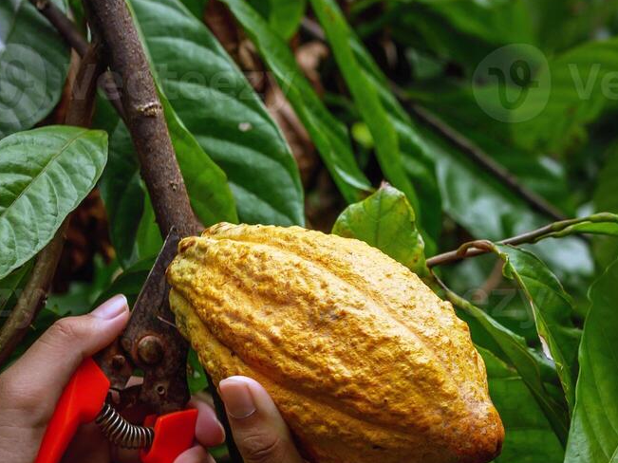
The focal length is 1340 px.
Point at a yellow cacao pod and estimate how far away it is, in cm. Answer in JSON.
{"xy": [337, 348], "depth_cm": 57.8}
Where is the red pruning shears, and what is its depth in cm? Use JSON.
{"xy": [151, 438], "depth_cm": 64.1}
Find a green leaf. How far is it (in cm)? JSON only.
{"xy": [346, 61], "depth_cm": 84.4}
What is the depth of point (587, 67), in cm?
116.2
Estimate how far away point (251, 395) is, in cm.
57.7
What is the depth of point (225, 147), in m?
0.76
